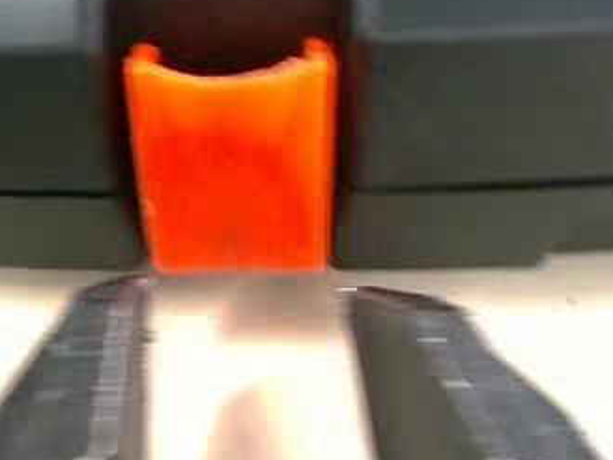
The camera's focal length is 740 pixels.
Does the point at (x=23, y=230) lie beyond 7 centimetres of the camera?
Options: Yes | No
Yes
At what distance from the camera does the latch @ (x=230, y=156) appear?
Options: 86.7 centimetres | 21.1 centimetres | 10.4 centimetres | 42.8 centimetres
10.4 centimetres
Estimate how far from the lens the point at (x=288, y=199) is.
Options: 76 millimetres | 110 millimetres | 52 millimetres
110 millimetres
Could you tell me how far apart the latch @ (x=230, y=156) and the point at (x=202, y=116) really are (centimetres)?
0.7 centimetres.
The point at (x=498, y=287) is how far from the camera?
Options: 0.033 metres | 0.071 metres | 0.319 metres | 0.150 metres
0.150 metres
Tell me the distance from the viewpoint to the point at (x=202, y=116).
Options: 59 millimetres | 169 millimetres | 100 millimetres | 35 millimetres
100 millimetres
